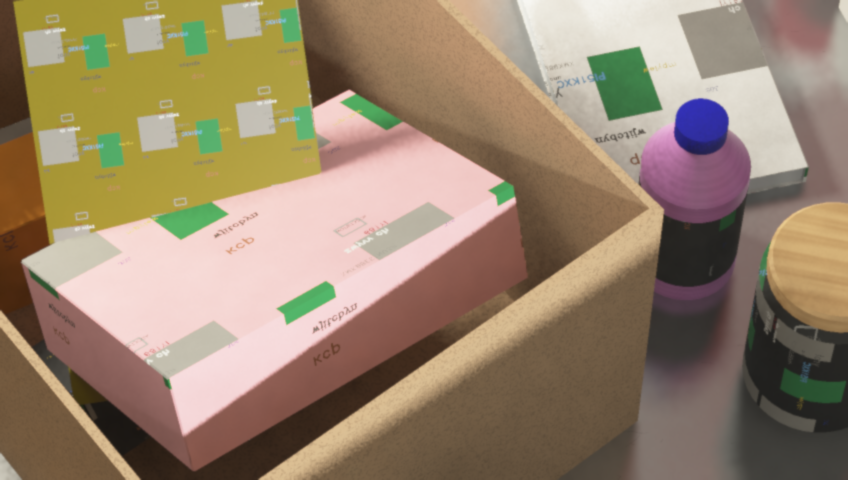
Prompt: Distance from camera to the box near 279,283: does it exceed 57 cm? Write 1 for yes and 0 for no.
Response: 1

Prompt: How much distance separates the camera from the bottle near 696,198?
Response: Around 141 cm

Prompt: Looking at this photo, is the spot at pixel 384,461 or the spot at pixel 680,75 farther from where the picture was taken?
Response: The spot at pixel 680,75

